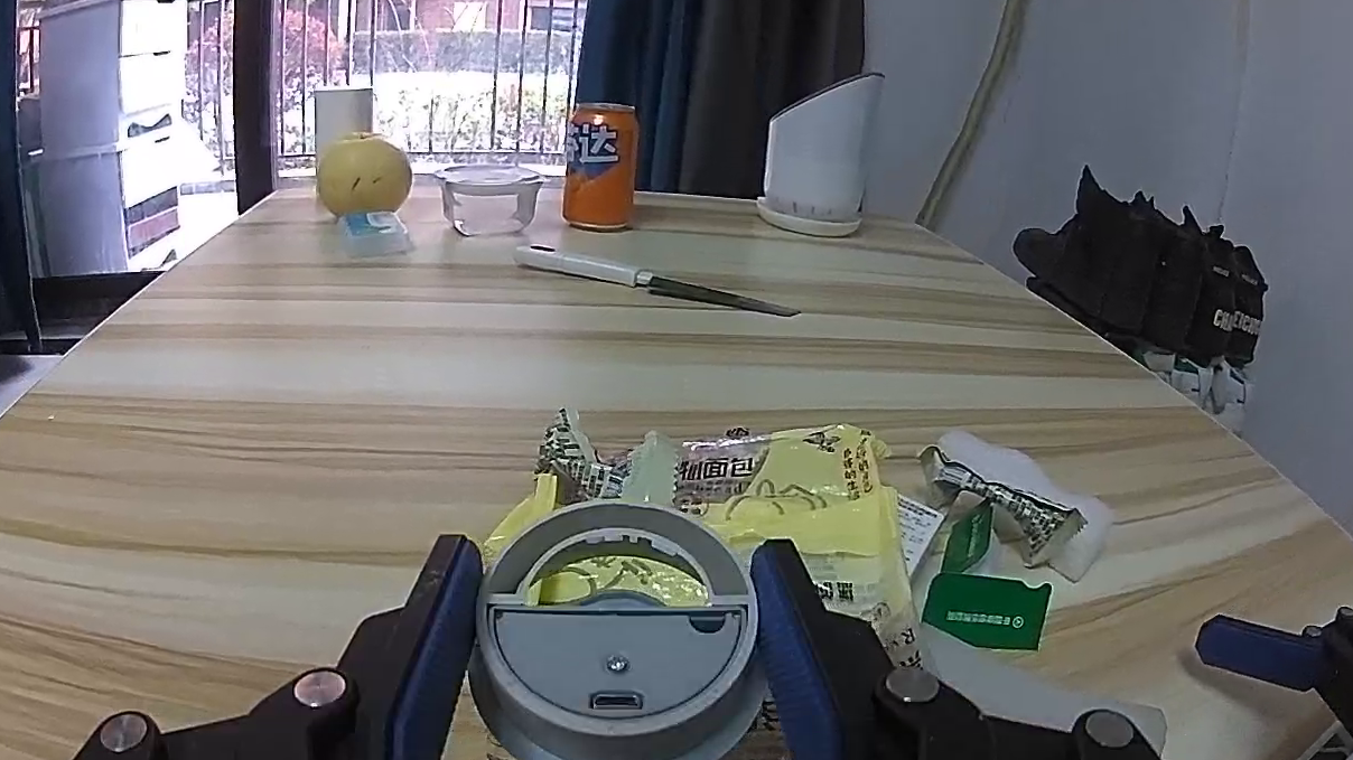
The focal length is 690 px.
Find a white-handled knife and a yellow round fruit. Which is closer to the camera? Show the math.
White-handled knife: pixel (531, 256), depth ≈ 49.2 cm
Yellow round fruit: pixel (363, 170), depth ≈ 54.4 cm
Comparison: 49.2 < 54.4
Answer: white-handled knife
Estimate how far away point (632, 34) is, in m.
1.23
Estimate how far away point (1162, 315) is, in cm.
66.8
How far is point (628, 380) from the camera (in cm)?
35.2
